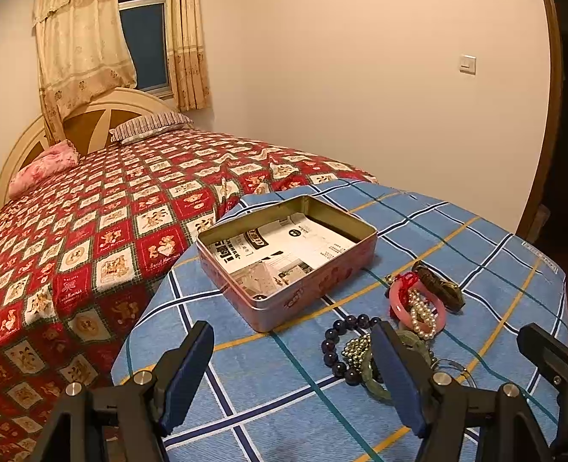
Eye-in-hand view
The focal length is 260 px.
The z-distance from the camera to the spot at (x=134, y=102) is 172.4 centimeters.
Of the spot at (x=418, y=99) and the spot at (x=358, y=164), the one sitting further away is the spot at (x=358, y=164).
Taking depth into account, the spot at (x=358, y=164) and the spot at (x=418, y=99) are 62.6 centimeters apart.
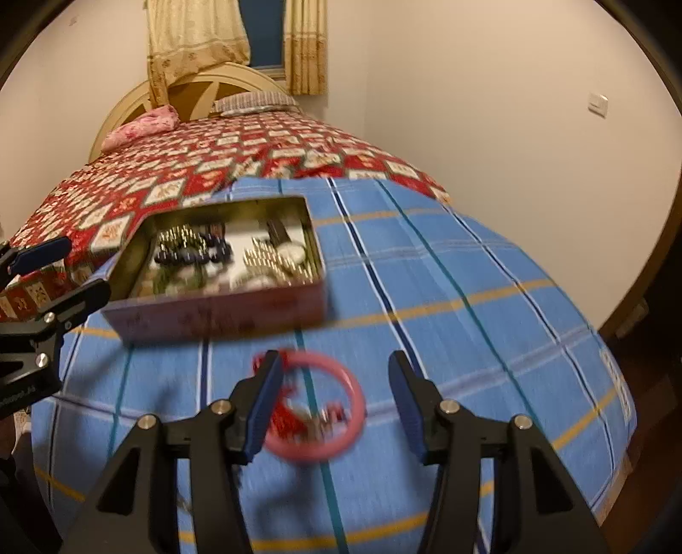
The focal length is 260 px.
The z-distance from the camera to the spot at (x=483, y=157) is 108.7 centimeters.
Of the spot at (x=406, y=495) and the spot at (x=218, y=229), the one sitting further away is the spot at (x=218, y=229).
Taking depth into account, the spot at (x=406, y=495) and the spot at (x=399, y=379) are 8.7 centimeters apart.
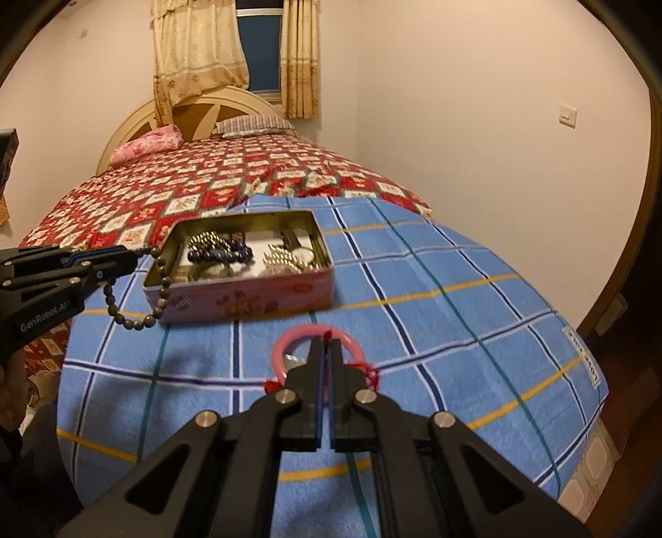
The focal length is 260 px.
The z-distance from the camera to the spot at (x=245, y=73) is 160.3 centimeters.
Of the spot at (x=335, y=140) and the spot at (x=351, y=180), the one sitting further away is the spot at (x=335, y=140).
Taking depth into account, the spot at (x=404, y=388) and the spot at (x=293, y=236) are 23.7 centimeters apart.
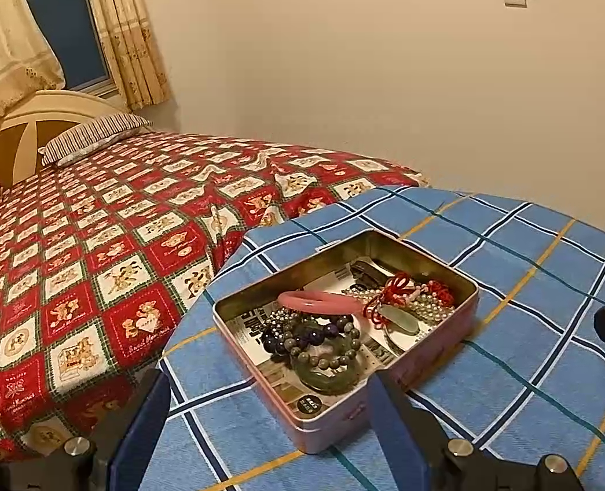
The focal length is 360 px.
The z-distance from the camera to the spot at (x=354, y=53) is 149.9 centimeters.
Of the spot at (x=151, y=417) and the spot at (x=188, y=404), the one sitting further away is the spot at (x=188, y=404).
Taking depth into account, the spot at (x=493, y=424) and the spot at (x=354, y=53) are 165.4 centimeters apart.
